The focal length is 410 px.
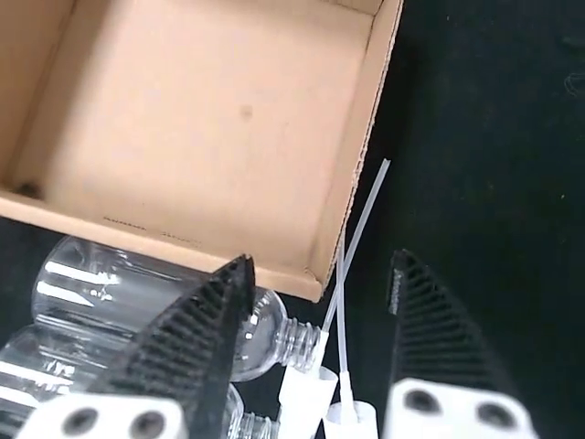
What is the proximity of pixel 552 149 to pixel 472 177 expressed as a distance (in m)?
0.044

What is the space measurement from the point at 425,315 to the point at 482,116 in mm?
144

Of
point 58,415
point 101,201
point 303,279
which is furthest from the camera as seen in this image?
point 101,201

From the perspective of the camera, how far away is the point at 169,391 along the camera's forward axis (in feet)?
0.274

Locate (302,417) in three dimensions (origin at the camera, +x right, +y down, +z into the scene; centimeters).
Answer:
(0.7, 8.7, 17.8)

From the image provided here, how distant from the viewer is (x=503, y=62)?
0.692ft

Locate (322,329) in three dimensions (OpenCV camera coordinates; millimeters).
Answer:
(16, 53, 190)

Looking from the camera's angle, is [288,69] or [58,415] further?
[288,69]

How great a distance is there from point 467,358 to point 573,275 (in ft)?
0.491

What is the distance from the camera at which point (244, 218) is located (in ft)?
0.651

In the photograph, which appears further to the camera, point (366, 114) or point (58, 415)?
point (366, 114)

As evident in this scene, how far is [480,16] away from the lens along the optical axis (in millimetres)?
214

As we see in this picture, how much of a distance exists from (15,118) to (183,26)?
0.091 m

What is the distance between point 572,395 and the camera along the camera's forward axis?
0.194 meters

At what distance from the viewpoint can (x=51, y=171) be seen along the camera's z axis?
0.199m

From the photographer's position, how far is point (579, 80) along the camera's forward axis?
21.1cm

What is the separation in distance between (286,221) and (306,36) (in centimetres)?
9.5

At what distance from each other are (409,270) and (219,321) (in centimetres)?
5.5

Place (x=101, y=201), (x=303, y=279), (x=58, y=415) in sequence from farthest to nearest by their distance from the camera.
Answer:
(x=101, y=201) > (x=303, y=279) > (x=58, y=415)

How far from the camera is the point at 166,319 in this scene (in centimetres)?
10.2

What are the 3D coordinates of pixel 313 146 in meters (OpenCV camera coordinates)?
(0.013, -0.033, 0.203)

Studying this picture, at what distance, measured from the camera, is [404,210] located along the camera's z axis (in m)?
0.201

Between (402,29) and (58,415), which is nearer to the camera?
(58,415)
